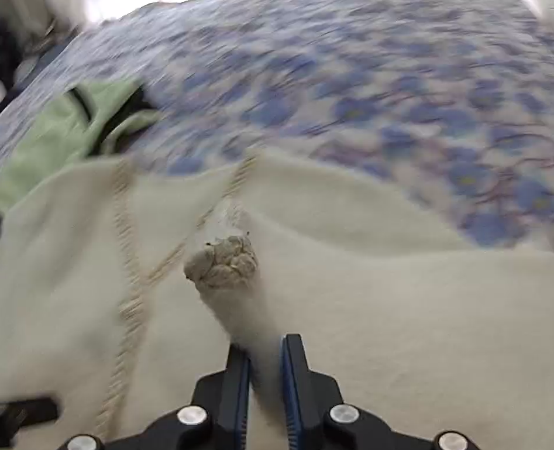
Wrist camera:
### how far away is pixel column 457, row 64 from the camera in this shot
About 437mm.

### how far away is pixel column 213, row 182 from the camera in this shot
About 383mm.

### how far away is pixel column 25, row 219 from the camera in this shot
About 382mm.

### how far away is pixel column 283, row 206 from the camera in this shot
About 345mm.

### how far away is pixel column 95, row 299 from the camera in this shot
About 323mm.

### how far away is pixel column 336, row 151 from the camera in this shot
About 375mm.

